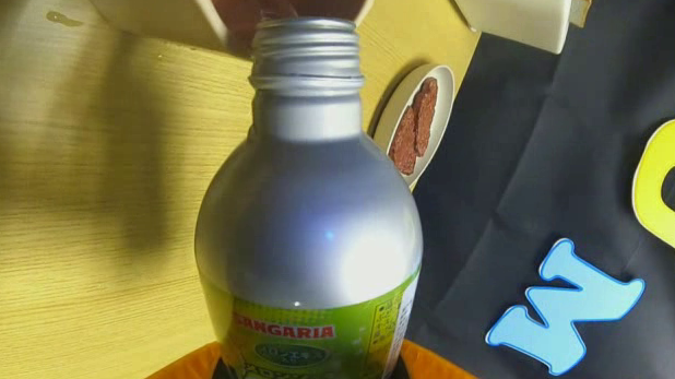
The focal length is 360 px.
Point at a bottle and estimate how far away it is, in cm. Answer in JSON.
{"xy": [309, 237], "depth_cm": 7.5}
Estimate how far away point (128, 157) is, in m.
0.20
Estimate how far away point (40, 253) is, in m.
0.17
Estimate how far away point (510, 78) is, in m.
0.66
